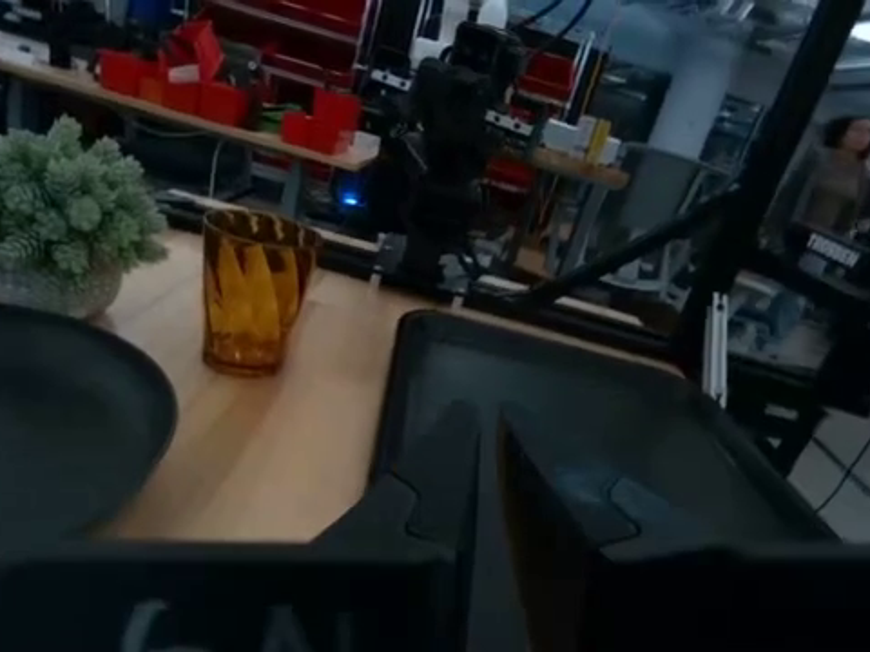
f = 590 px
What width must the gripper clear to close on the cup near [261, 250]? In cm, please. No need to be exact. Somewhere near 7 cm.
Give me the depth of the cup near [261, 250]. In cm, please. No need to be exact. It's 41 cm away.
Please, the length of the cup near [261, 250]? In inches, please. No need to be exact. It's 5 in long.
